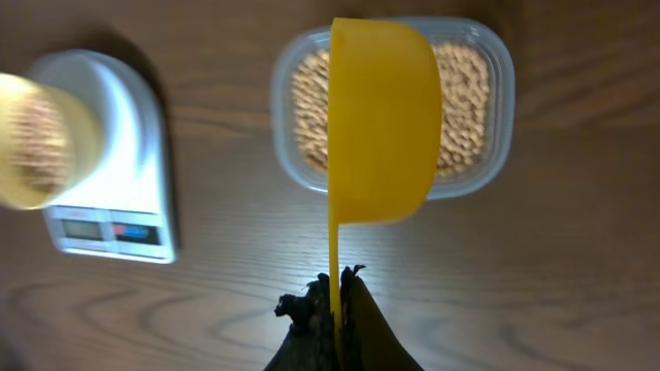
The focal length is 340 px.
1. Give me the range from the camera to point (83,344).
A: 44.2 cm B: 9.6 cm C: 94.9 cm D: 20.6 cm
A
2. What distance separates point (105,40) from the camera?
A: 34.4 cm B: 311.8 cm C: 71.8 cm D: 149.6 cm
A
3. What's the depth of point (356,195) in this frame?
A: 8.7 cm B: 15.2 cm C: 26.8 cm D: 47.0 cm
A
